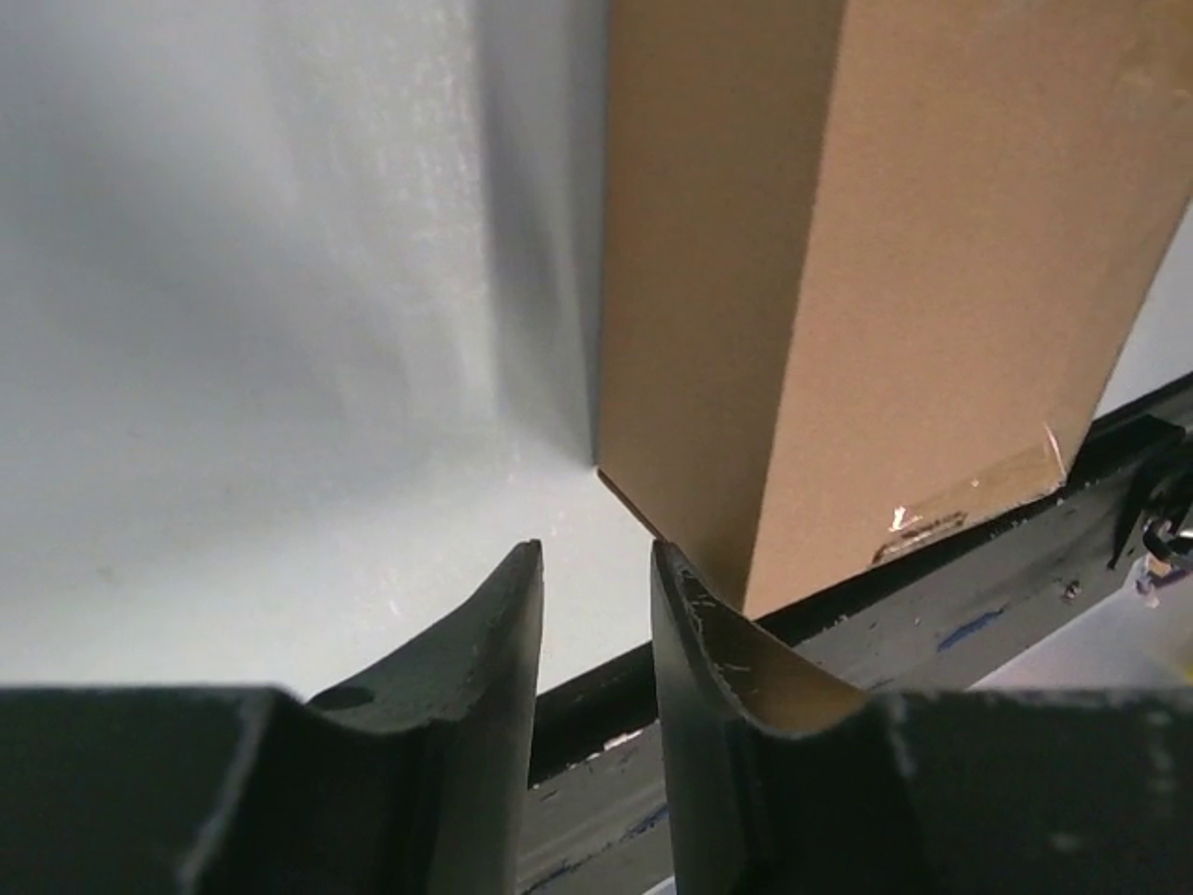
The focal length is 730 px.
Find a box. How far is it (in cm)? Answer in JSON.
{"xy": [891, 219], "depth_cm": 10.8}
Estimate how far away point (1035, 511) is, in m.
0.334
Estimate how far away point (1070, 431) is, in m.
0.170
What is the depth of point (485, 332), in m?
0.153
